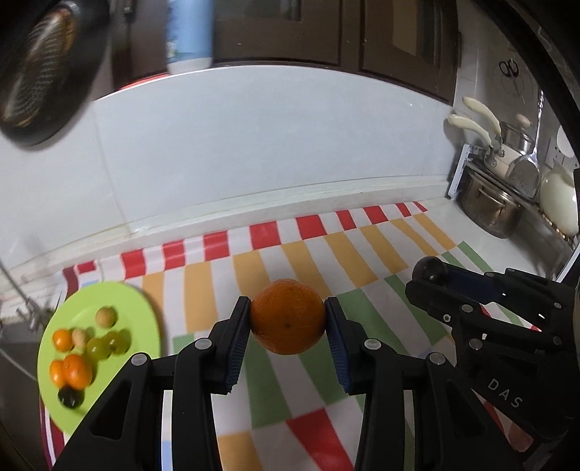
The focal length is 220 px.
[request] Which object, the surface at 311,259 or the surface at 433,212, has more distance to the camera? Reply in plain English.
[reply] The surface at 433,212.
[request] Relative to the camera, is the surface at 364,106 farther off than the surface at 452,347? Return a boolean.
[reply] True
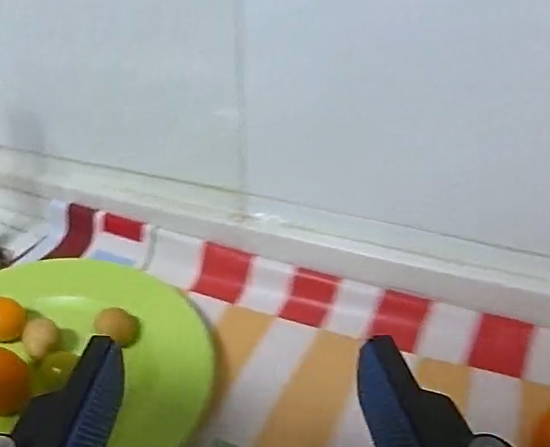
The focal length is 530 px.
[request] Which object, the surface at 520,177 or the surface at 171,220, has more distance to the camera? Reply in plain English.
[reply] The surface at 171,220.
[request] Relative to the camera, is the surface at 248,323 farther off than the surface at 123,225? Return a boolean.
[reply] False
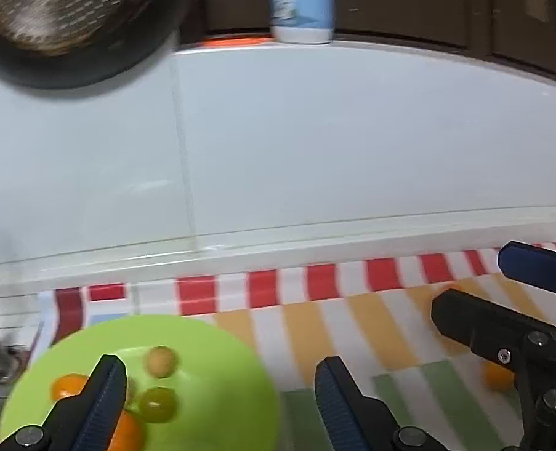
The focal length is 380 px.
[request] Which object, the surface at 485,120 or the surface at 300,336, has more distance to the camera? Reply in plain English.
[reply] The surface at 485,120.
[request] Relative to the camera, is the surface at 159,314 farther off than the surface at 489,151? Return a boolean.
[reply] False
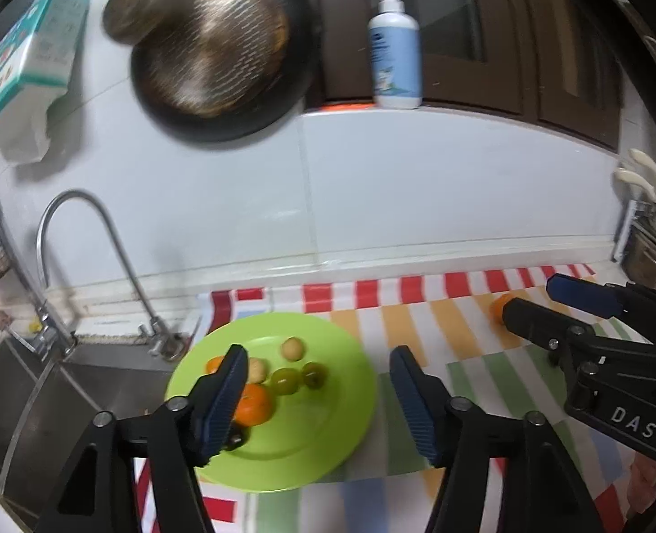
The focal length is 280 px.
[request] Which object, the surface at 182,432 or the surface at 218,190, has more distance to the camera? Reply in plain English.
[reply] The surface at 218,190.
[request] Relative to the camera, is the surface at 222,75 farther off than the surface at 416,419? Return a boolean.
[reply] True
